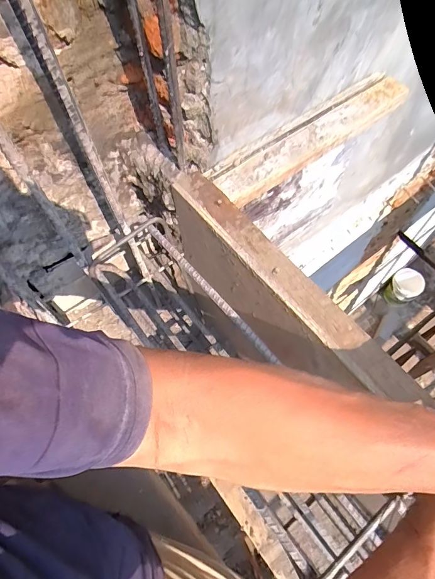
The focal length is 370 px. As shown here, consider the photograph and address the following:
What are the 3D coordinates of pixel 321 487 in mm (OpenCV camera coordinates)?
(66, 125, 232)

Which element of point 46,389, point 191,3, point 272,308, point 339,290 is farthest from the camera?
point 339,290

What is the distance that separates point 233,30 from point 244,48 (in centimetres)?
3.1

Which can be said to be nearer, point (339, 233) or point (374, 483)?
point (374, 483)

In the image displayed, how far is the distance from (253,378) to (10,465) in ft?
0.437

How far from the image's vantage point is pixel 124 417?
7.43 inches

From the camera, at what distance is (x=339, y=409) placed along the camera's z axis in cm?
23.0

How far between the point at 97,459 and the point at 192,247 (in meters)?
0.511

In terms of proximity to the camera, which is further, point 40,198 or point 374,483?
point 40,198

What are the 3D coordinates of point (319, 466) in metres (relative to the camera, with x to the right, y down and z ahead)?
(0.063, 0.110, 0.226)

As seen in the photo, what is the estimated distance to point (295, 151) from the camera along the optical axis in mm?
584

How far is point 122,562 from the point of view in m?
0.392

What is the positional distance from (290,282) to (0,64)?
0.429m

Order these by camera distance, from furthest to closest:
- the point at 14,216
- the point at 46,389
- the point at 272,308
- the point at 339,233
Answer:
the point at 339,233 → the point at 14,216 → the point at 272,308 → the point at 46,389

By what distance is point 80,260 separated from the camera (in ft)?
1.829

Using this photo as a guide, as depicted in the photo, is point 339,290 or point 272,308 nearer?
point 272,308

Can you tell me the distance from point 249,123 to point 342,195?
1.900ft

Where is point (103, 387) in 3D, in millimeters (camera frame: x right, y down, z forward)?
(-58, 50, 185)

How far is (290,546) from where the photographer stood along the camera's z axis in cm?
39.0

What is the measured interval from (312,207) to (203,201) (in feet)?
1.531

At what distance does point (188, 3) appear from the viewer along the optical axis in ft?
1.267

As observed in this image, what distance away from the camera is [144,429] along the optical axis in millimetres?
200

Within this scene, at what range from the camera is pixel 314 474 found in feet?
0.749
